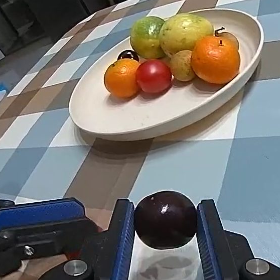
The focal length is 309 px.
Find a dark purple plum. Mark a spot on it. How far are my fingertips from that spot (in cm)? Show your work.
Where the fingertips would meet: at (167, 219), depth ≈ 12.9 cm
Dark purple plum: at (165, 226), depth ≈ 11.4 cm
Ahead = object depth − fingertip depth = 11.4 − 12.9 = -1.5 cm
Right of the fingertips ≈ -0.1 cm
Down from the fingertips ≈ -0.2 cm
Straight-line distance = √(ahead² + right² + down²) = √((-1.5)² + (-0.1)² + (-0.2)²) = 1.5 cm
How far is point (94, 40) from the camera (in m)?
0.523
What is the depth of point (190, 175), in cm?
20.4
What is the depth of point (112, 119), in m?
0.289
